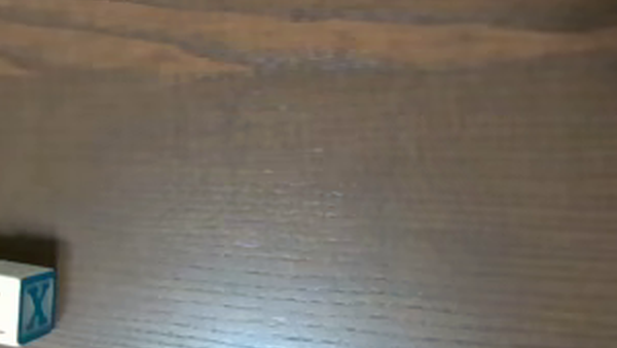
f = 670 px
The distance separating the surface at (1, 256) and the surface at (332, 48) is roughly 180 mm.
The surface at (112, 186) is at a depth of 289 mm.
Of the surface at (1, 256) and the surface at (589, 262), the more distant from the viewpoint is the surface at (1, 256).
The depth of the surface at (233, 52) is 279 mm.
Between the surface at (112, 186) and the surface at (589, 262), the distance is 193 mm.
